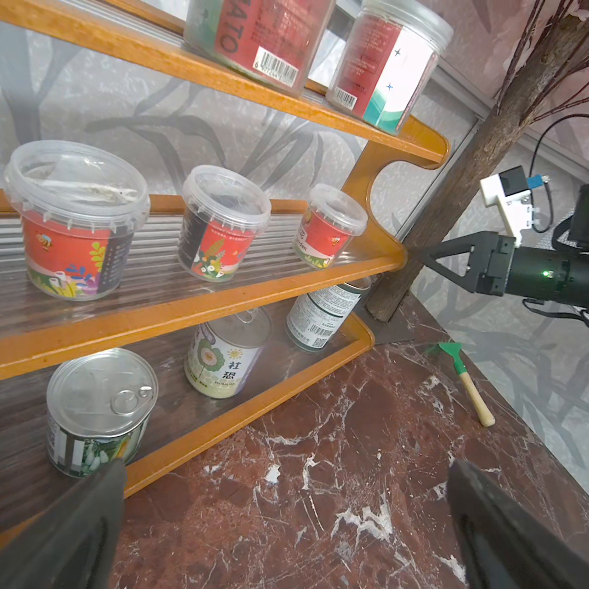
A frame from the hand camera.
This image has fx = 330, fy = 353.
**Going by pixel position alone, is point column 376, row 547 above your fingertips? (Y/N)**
N

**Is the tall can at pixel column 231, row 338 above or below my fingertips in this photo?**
above

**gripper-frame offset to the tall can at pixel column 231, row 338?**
left 2.0 inches, down 3.6 inches, forward 8.0 inches

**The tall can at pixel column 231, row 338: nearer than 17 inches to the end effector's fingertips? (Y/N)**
Y

